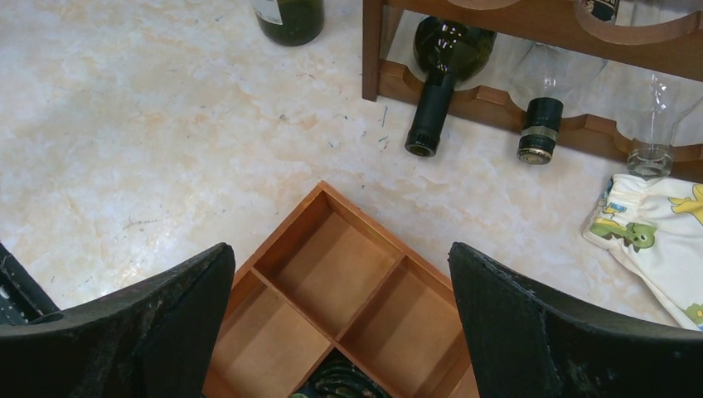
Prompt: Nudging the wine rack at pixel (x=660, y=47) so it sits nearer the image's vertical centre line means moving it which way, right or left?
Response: Left.

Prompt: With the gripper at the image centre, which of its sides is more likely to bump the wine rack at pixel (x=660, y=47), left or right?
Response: Right.

